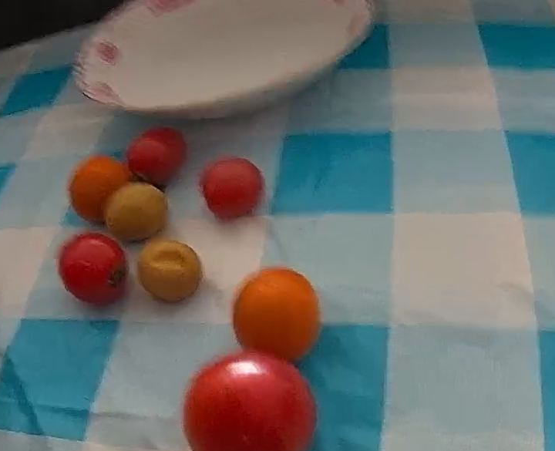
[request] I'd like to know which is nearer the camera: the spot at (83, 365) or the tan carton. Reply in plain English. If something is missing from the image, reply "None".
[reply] None
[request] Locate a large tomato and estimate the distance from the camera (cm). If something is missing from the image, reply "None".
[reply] (249, 413), 16cm
